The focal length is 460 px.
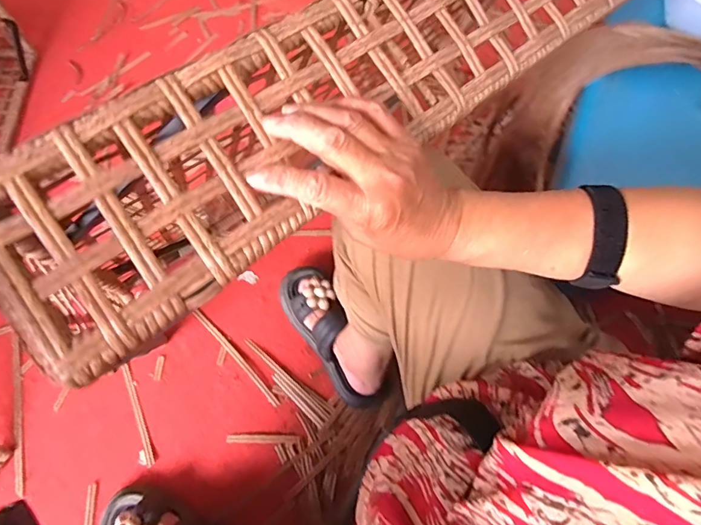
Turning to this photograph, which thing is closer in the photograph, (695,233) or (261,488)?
(695,233)

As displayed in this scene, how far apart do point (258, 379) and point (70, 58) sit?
0.872 m

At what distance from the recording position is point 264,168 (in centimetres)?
29.6

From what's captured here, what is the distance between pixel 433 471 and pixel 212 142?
30.1 cm

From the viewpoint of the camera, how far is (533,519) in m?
0.251

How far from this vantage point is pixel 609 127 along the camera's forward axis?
50.2 centimetres

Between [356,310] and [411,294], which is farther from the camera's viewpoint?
[356,310]

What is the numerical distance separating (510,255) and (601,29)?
15.37 inches

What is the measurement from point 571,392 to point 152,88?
0.319 metres

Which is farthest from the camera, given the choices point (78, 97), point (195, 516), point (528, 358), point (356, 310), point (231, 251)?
point (78, 97)

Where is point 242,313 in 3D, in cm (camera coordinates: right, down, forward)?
(-20.5, 9.3, 87.1)

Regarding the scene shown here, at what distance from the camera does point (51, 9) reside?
1066mm

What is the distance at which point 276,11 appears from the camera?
114.9 centimetres

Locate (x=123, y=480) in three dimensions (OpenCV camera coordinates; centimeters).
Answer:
(-36.3, 34.4, 75.2)

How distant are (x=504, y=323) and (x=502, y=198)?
151 mm

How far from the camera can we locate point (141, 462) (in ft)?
2.524

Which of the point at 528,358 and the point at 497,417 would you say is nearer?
the point at 497,417

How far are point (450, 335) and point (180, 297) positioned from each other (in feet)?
0.931

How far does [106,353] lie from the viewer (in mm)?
260

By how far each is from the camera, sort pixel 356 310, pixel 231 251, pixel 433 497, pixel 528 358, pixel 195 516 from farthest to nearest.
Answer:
1. pixel 195 516
2. pixel 356 310
3. pixel 528 358
4. pixel 433 497
5. pixel 231 251

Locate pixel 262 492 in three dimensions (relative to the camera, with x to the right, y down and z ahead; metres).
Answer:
(-0.145, 0.370, 0.775)

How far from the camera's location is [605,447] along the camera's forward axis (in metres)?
0.238

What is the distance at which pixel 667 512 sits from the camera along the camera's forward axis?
0.197 meters
